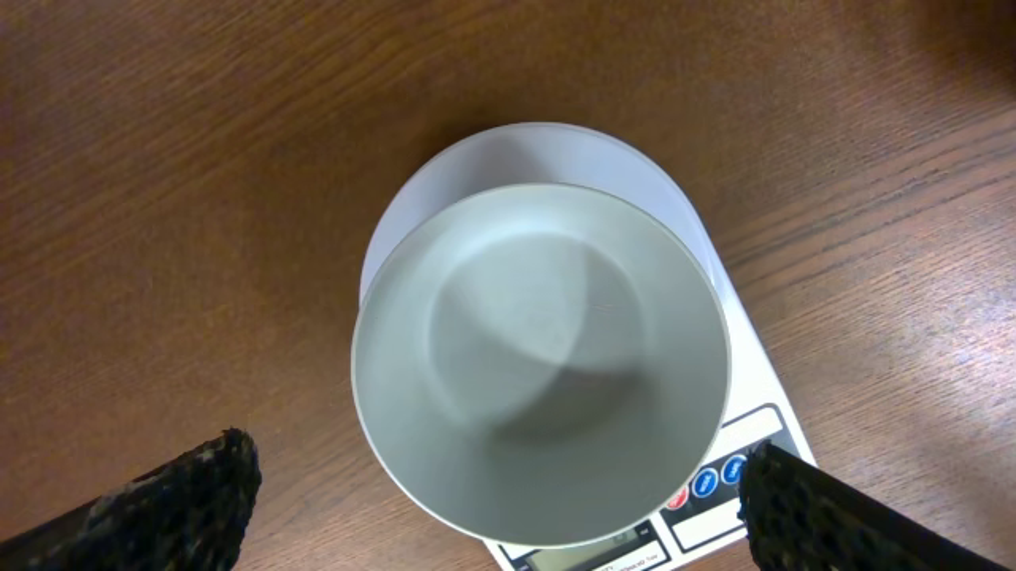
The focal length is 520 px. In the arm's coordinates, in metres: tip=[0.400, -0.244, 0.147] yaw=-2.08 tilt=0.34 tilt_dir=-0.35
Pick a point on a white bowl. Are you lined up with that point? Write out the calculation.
White bowl: at (542, 348)
Going straight down, the gripper lands at: (522, 338)
Error right in the picture: about 0.008 m
Error up in the picture: about -0.004 m
Picture right, in the arm's axes = (cos(yaw), sin(yaw)) = (cos(-2.08), sin(-2.08)) = (-0.487, -0.873)
Picture up, in the arm's axes = (-sin(yaw), cos(yaw)) = (0.873, -0.487)
Move = error right * picture right + error up * picture up = 0.008 * (-0.487, -0.873) + (-0.004) * (0.873, -0.487) = (-0.007, -0.005) m
New position = tip + move = (0.400, -0.244) + (-0.007, -0.005) = (0.393, -0.249) m
Length of the move = sqrt((-0.007)^2 + (-0.005)^2) = 0.009 m
Lined up (within 0.02 m)? 0.009 < 0.02, so yes
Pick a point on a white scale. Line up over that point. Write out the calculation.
White scale: at (527, 151)
Going straight down, the gripper lands at: (522, 338)
Error right in the picture: about 0.001 m
Error up in the picture: about 0.073 m
Picture right, in the arm's axes = (cos(yaw), sin(yaw)) = (cos(-2.08), sin(-2.08)) = (-0.487, -0.873)
Picture up, in the arm's axes = (-sin(yaw), cos(yaw)) = (0.873, -0.487)
Move = error right * picture right + error up * picture up = 0.001 * (-0.487, -0.873) + 0.073 * (0.873, -0.487) = (0.063, -0.036) m
New position = tip + move = (0.400, -0.244) + (0.063, -0.036) = (0.463, -0.280) m
Length of the move = sqrt(0.063^2 + (-0.036)^2) = 0.073 m
Lined up before the move (within 0.02 m)? 0.073 >= 0.02, so no
